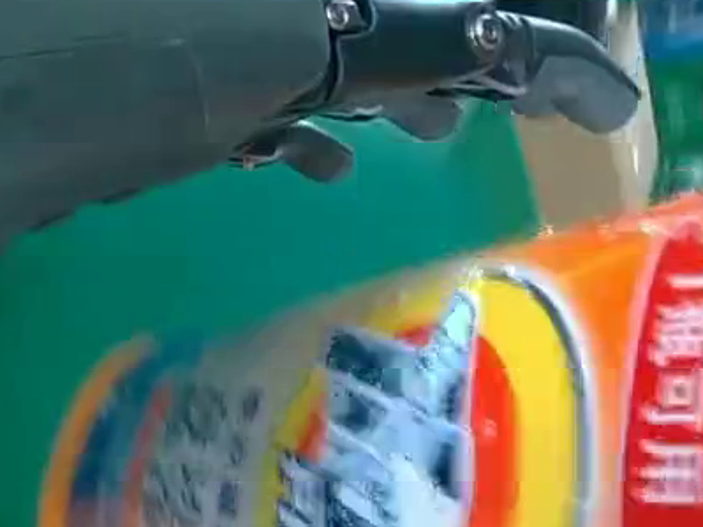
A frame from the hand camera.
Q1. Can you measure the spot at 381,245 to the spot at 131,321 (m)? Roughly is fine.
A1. Approx. 0.26 m.

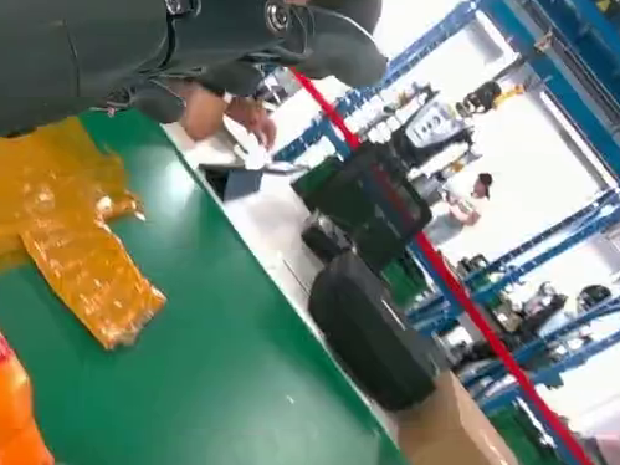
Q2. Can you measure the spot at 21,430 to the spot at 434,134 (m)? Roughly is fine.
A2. Approx. 3.05 m.

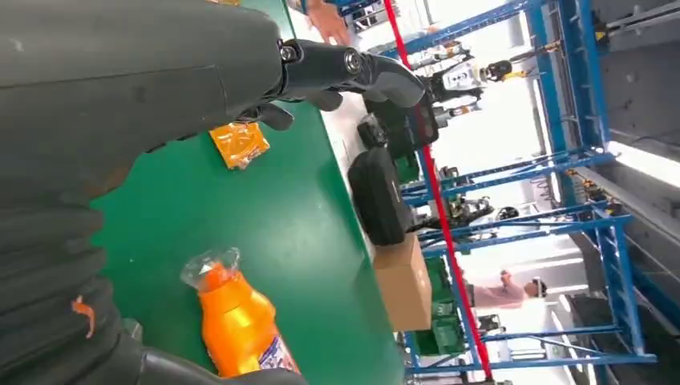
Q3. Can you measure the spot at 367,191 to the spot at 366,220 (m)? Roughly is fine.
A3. Approx. 0.09 m.

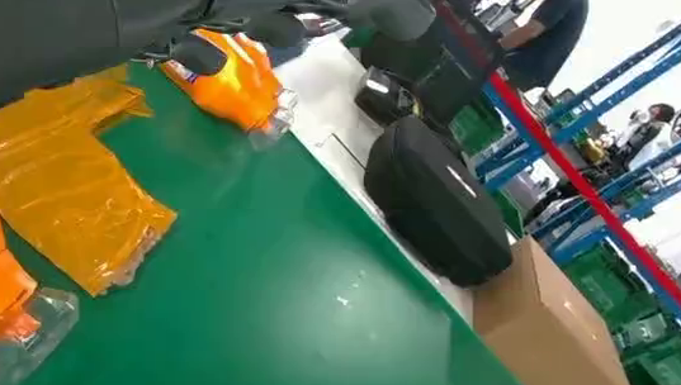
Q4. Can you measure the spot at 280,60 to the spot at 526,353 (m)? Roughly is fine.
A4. Approx. 0.61 m.

